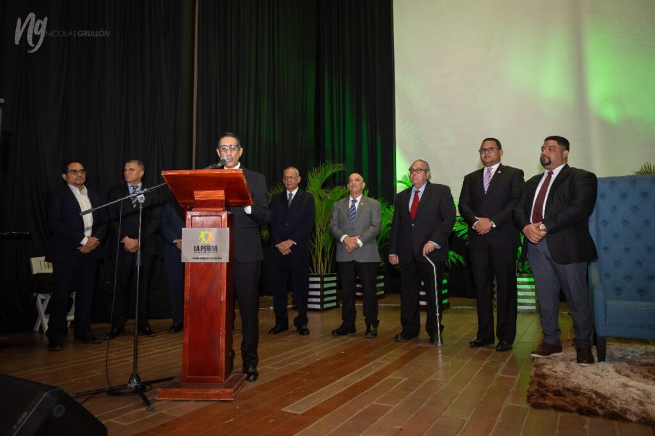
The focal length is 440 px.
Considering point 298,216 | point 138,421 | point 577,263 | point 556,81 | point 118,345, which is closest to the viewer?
point 138,421

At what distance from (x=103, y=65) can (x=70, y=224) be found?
2214mm

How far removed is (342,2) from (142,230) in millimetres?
6398

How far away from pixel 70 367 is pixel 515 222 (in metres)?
3.54

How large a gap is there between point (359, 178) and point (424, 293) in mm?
2093

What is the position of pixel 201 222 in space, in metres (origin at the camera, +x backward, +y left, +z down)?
(-2.46, 0.70, 0.02)

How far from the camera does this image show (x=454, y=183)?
6.62 meters

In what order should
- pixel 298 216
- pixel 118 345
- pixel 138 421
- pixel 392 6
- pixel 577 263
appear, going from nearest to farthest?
1. pixel 138 421
2. pixel 577 263
3. pixel 118 345
4. pixel 298 216
5. pixel 392 6

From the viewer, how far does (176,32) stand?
580 cm

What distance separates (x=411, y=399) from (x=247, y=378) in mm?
1021

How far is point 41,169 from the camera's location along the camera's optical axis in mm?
4852

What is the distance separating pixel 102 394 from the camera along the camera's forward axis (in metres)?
2.52

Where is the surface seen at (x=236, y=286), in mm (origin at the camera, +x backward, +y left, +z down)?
(-2748, 569, 425)

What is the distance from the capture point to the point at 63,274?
13.2ft

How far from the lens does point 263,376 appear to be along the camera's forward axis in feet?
9.39

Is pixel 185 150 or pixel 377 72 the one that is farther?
pixel 377 72

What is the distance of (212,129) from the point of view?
6527 millimetres

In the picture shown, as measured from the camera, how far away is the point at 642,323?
2.96 metres

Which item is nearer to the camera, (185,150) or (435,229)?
(435,229)

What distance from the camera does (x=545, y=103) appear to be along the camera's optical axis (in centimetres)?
604

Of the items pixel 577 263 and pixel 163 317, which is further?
pixel 163 317

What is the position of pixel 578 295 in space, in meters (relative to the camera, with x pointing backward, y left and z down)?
(-3.18, -1.82, 0.56)

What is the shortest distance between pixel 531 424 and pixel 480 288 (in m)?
1.82
